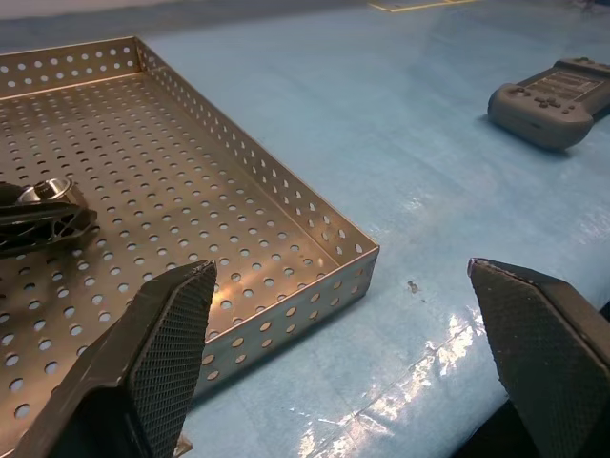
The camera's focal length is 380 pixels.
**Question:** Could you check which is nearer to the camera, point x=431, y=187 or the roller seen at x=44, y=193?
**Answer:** Looks like the roller seen at x=44, y=193.

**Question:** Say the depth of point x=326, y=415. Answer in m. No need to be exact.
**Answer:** Maybe 0.17 meters.

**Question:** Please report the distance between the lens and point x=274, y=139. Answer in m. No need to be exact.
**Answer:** It's about 0.33 meters away.

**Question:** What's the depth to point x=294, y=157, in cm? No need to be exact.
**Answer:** Approximately 31 centimeters.

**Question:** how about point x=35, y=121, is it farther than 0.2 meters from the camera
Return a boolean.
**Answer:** True

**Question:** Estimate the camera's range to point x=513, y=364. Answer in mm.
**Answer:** I'd estimate 82 millimeters.

